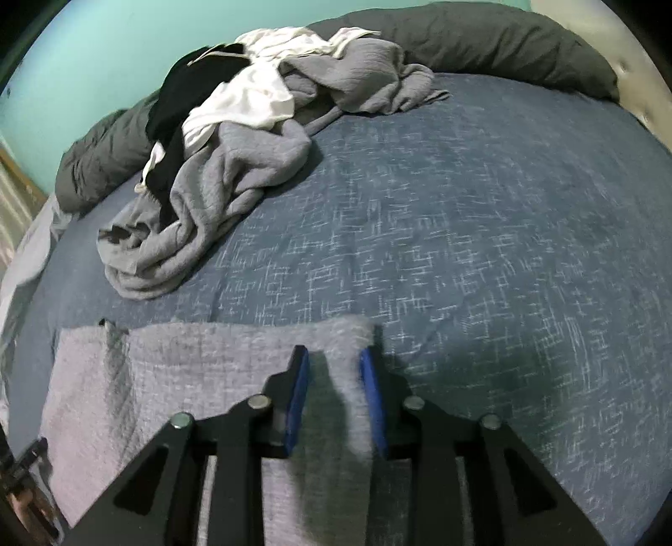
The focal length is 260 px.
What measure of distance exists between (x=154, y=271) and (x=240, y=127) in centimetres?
18.1

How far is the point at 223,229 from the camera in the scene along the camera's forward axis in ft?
0.75

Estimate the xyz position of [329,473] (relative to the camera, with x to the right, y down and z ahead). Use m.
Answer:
(-0.002, 0.076, 0.085)

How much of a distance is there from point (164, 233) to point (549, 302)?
1.023ft

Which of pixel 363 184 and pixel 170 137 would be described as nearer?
pixel 363 184

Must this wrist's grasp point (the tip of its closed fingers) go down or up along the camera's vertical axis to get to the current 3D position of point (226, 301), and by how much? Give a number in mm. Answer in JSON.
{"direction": "up", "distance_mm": 25}

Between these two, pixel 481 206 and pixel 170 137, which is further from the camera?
pixel 170 137

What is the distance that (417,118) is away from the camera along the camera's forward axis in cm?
27.6

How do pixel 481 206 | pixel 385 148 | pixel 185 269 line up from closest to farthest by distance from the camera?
1. pixel 481 206
2. pixel 185 269
3. pixel 385 148

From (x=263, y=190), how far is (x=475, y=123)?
278mm

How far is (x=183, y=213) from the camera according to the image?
0.663 ft

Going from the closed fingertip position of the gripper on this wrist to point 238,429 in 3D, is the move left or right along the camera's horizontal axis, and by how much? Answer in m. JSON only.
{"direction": "left", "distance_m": 0.029}

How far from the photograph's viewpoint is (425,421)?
2.58 inches

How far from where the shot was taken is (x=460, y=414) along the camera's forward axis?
0.11 metres

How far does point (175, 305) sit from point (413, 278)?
20.2cm

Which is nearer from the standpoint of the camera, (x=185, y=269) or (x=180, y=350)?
(x=180, y=350)

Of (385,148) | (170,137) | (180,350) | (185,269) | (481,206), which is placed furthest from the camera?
(170,137)

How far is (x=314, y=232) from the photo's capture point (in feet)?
0.67

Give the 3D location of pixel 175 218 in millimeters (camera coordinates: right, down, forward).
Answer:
(-163, -70, 221)

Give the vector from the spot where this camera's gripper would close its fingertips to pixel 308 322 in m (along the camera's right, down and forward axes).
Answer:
(-0.018, -0.014, 0.034)

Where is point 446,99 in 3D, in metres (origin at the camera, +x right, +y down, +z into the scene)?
(0.176, -0.295, 0.297)

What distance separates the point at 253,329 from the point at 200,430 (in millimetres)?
84

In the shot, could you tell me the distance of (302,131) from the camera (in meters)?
0.25

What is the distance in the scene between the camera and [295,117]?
29.5cm

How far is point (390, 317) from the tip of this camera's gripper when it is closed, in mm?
43

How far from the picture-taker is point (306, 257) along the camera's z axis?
192 millimetres

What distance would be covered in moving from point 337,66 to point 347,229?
0.28 meters
